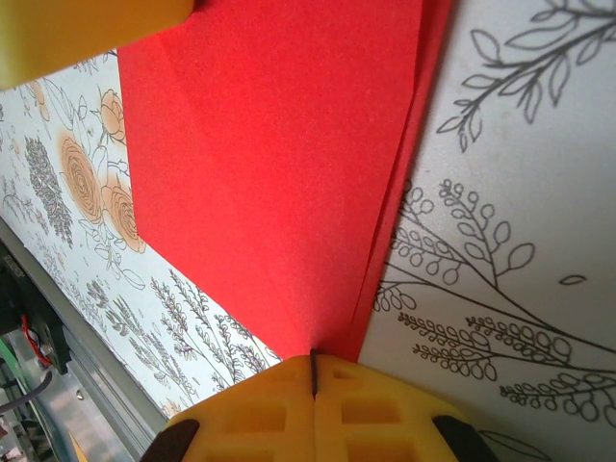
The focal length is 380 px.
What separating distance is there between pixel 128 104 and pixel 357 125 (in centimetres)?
8.4

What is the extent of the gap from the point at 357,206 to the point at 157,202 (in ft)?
0.263

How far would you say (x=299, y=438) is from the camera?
5.8 centimetres

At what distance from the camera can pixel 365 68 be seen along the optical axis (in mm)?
58

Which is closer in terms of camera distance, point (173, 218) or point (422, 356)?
point (422, 356)

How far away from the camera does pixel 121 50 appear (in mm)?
106

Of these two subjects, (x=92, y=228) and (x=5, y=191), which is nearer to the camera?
(x=92, y=228)

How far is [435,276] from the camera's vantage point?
0.064 meters

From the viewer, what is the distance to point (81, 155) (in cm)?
15.6

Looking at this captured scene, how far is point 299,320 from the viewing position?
0.299 feet

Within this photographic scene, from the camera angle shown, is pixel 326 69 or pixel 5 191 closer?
pixel 326 69

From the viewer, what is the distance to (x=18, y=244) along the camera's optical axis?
34.2 centimetres

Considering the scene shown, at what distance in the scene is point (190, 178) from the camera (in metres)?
0.104

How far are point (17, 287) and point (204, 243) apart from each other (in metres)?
0.339

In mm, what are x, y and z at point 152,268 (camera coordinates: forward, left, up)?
(144, 61, -14)

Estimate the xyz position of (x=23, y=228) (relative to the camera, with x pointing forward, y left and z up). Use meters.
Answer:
(0.291, 0.225, 0.002)

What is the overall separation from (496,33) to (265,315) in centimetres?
8.1

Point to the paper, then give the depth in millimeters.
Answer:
(278, 163), 78 millimeters
